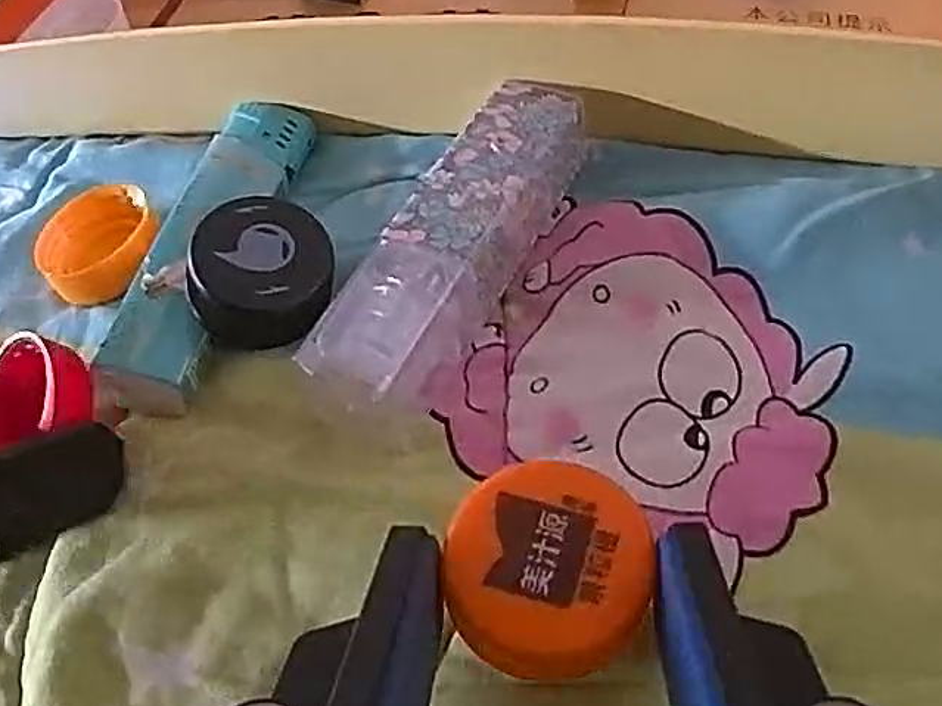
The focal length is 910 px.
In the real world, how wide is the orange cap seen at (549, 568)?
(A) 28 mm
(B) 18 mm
A

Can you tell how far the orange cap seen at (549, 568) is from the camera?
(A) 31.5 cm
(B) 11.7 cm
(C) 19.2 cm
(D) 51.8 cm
B

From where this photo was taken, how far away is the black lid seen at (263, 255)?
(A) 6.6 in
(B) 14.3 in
A

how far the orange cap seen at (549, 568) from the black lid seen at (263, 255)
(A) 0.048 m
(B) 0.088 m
B

